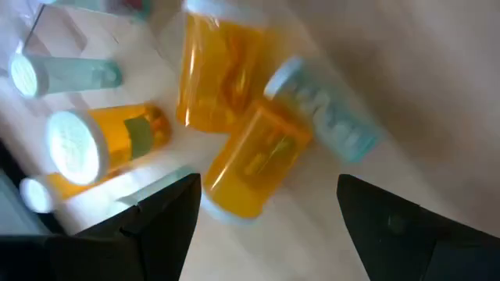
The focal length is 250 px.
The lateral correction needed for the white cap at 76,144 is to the left.
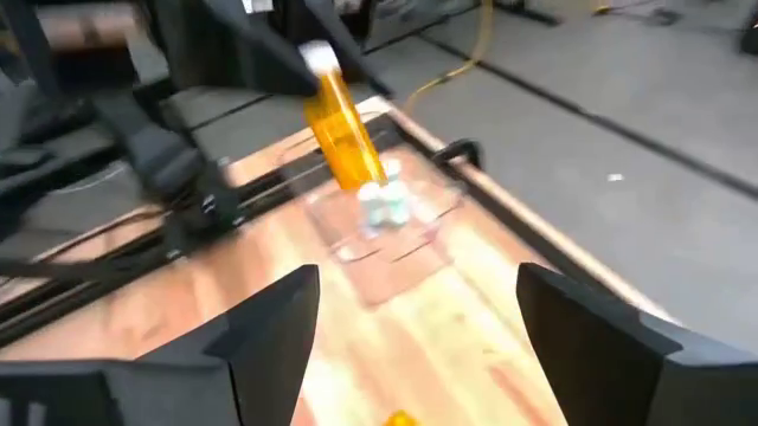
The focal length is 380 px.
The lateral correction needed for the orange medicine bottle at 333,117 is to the left.
